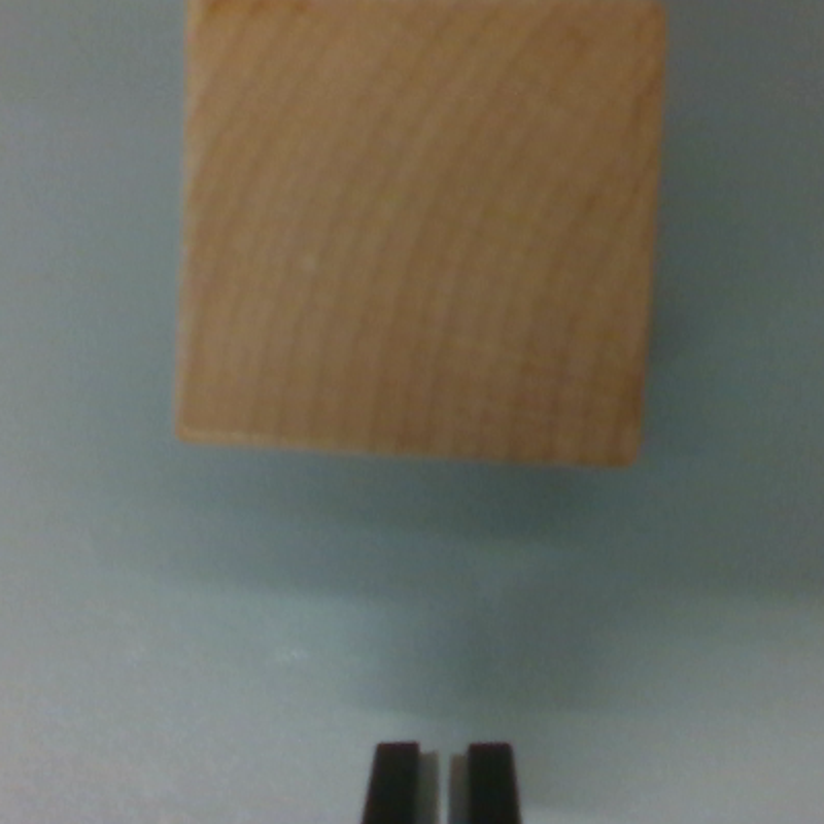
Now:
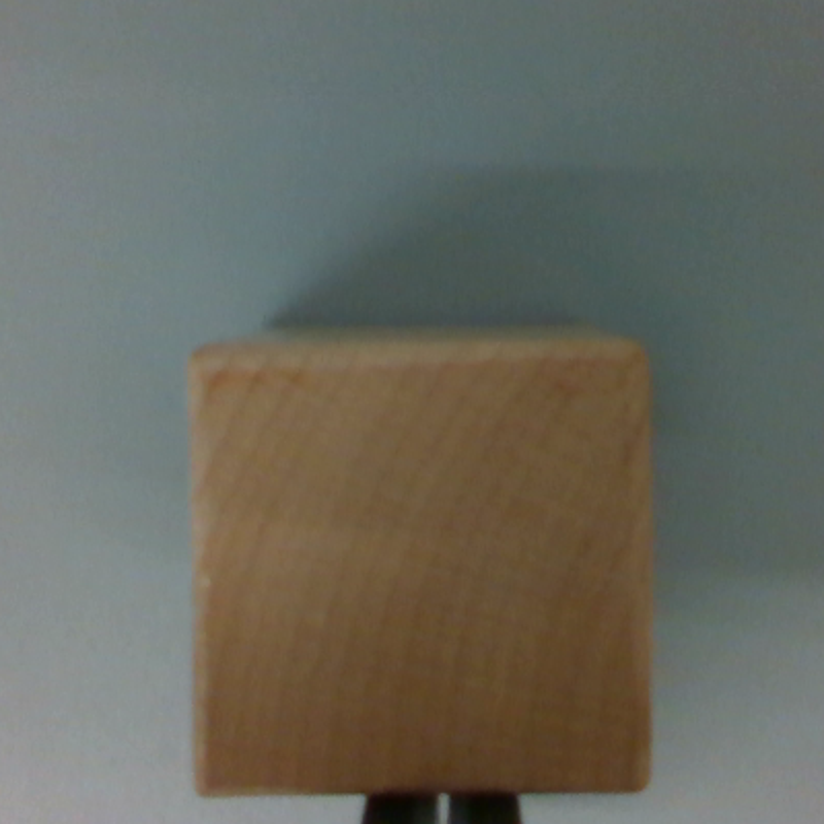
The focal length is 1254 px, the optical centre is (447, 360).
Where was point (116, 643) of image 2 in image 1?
[106, 261]
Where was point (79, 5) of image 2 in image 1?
out of view
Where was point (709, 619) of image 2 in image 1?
[708, 238]
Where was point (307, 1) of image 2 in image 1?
out of view
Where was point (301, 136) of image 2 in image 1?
out of view
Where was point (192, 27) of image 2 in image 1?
out of view
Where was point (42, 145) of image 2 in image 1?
out of view
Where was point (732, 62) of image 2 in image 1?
out of view
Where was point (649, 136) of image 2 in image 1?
out of view
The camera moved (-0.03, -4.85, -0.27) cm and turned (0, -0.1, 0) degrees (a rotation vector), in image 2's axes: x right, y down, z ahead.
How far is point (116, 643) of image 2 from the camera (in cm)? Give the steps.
Match in image 1: (106, 261)
Lens distortion: small
With the camera's turn undone = (106, 261) rotated by (0, 0.1, 0) degrees = (108, 261)
Shift in y = 261 − 643 = -382 px
Pixels from centre = 261 − 360 = -99 px
Depth = (focal length × move down − pixels from centre × move ahead) ÷ shift = (1254 × (-4.85) − (-99) × (-0.27)) ÷ (-382) = (-6081.9 − 26.73) ÷ (-382) = -6108.63 ÷ (-382) = 16.0 cm
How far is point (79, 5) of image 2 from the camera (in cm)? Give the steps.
Match in image 1: out of view, so can't triangulate
Depth by eye ≈ 15.4 cm
